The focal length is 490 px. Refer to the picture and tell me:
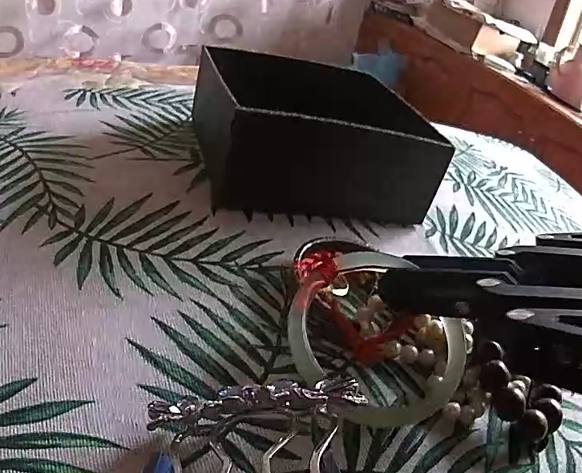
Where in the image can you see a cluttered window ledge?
(499, 35)

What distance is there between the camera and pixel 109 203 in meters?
0.237

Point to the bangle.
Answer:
(323, 357)

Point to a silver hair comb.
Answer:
(256, 413)

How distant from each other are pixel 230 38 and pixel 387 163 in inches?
80.19

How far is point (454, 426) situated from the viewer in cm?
17.4

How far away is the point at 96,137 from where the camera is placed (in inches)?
11.61

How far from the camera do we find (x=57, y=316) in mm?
168

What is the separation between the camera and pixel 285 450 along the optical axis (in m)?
0.148

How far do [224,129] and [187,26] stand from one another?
1991 mm

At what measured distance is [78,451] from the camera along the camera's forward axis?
0.415ft

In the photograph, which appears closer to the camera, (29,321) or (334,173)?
(29,321)

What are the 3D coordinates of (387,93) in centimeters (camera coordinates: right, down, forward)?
(6.8, -10.3, 33.5)

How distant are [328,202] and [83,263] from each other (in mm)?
131

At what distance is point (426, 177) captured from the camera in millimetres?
272

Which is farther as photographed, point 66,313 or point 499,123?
point 499,123

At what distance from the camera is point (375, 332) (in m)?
0.192

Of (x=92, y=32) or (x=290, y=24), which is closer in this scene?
(x=92, y=32)

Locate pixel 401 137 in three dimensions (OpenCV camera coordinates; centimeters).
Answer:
(5.7, -5.3, 25.1)

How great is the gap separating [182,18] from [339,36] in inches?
29.05
